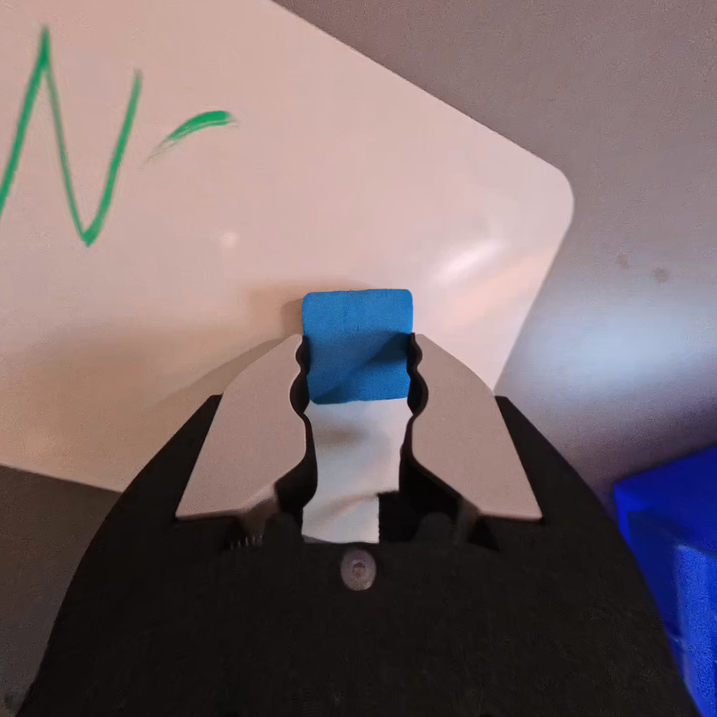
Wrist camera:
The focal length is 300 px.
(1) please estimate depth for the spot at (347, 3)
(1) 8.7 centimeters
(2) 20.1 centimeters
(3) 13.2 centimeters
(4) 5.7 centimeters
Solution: 3
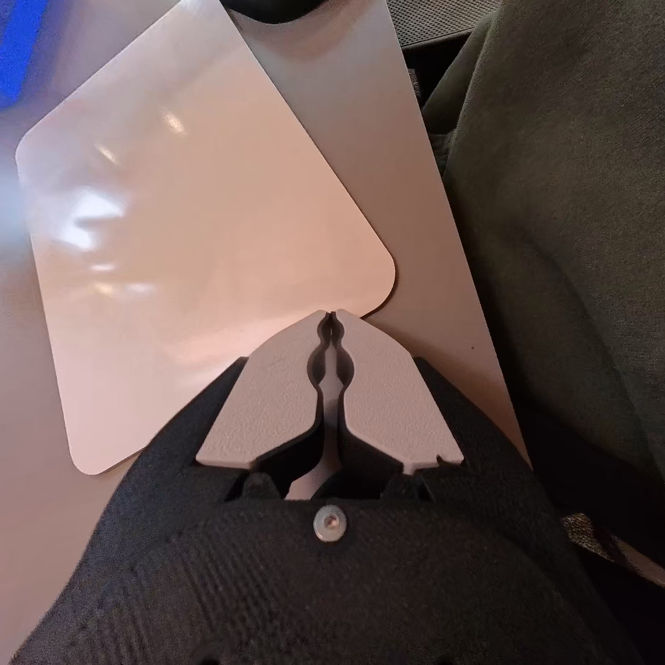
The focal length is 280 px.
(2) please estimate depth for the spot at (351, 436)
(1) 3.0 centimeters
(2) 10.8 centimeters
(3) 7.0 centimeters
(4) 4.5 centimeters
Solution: 3
